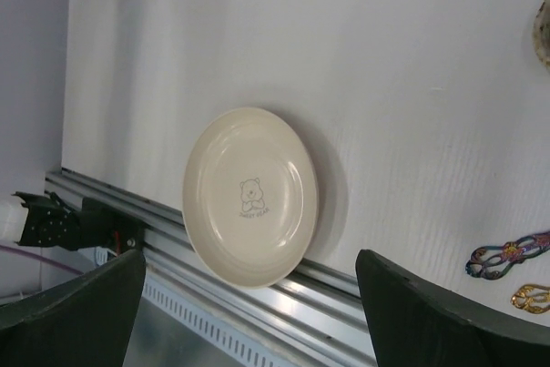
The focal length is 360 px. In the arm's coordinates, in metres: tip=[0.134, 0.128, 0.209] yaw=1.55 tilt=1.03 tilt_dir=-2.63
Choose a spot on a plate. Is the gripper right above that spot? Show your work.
Plate: pixel (249, 197)
Spot straight below the gripper: (405, 222)
Offset right in the picture ≈ -0.178 m
Offset up in the picture ≈ 0.019 m
Picture right, in the arm's axes = (cos(yaw), sin(yaw)) = (cos(1.55), sin(1.55)) = (0.021, 1.000)
Picture up, in the arm's axes = (-sin(yaw), cos(yaw)) = (-1.000, 0.021)
Move = offset right × picture right + offset up × picture up = -0.178 × (0.021, 1.000) + 0.019 × (-1.000, 0.021) = (-0.023, -0.178) m
Target = tip + move = (0.134, 0.128) + (-0.023, -0.178) = (0.111, -0.050) m
Distance to move = √((-0.023)² + (-0.178)²) = 0.179 m
Lined up (within 0.02 m)? 0.179 ≥ 0.02, so no
